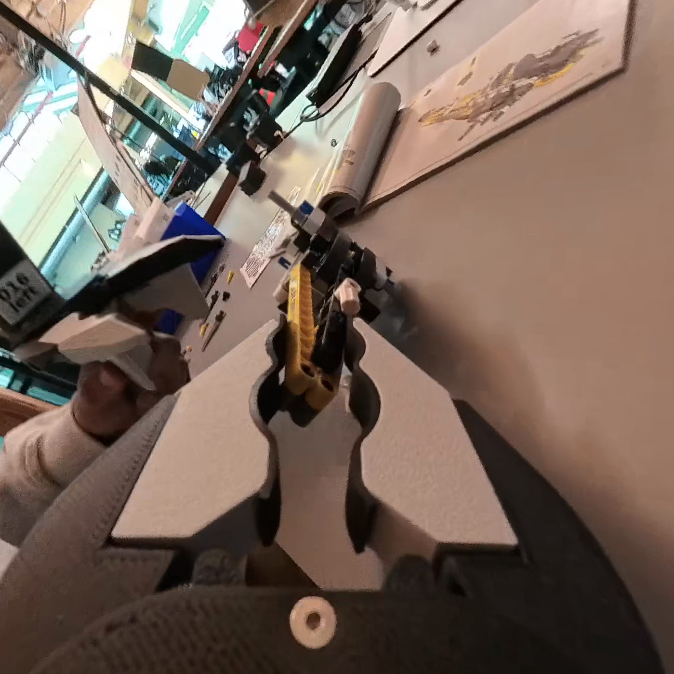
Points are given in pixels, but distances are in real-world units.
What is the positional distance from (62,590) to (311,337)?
0.100 meters

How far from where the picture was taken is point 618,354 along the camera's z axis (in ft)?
0.460

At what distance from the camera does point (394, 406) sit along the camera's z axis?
91 mm

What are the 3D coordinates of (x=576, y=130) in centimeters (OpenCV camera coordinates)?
(11.9, -10.3, 20.8)

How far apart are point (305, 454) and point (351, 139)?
282 millimetres

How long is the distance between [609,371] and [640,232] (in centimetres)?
5.8

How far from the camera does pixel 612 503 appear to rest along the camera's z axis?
0.394 ft

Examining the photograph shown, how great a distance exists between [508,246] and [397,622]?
0.191 meters

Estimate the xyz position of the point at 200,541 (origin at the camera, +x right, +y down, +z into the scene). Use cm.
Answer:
(-2.3, 3.4, 6.1)

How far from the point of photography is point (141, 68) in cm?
259.1

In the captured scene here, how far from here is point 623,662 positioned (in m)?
0.050

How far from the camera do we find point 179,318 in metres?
0.721

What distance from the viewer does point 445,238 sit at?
0.801 feet

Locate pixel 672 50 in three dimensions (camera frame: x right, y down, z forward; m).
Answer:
(0.148, -0.126, 0.188)

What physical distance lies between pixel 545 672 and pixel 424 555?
2.1cm

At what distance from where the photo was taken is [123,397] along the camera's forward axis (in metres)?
0.271

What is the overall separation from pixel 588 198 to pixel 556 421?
104mm

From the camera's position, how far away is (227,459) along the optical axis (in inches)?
2.94
